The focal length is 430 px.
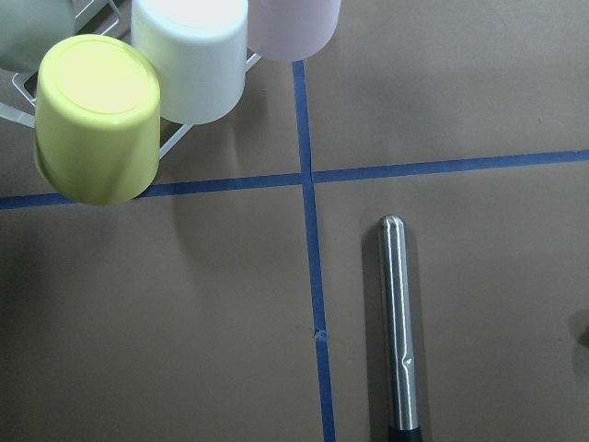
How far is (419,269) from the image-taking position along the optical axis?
0.37 metres

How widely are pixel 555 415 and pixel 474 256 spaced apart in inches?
6.11

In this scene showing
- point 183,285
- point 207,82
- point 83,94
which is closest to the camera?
point 83,94

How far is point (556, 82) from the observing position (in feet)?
1.22

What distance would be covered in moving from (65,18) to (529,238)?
39.6cm

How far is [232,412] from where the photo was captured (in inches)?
14.31

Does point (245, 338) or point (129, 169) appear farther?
point (245, 338)

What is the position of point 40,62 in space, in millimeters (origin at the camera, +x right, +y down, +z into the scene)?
(-176, -112, 295)

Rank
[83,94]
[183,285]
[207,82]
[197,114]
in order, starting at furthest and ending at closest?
1. [183,285]
2. [197,114]
3. [207,82]
4. [83,94]

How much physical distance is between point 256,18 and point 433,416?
13.33 inches

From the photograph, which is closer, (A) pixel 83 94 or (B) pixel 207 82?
(A) pixel 83 94

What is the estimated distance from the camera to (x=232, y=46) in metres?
0.23

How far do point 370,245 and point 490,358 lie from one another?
14.2cm

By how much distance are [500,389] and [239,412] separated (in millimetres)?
224

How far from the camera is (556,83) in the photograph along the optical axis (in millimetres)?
371

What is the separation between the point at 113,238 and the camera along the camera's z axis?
0.36 metres

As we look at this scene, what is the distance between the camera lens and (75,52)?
0.703ft

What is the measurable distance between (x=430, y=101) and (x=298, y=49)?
14.6cm

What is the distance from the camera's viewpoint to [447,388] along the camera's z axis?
0.37 metres

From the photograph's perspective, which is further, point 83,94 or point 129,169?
point 129,169

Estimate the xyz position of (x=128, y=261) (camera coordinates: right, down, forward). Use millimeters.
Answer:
(-141, 32, 363)

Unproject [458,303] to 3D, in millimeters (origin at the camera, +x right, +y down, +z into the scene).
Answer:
(141, 69, 368)

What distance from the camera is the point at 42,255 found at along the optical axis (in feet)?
1.19
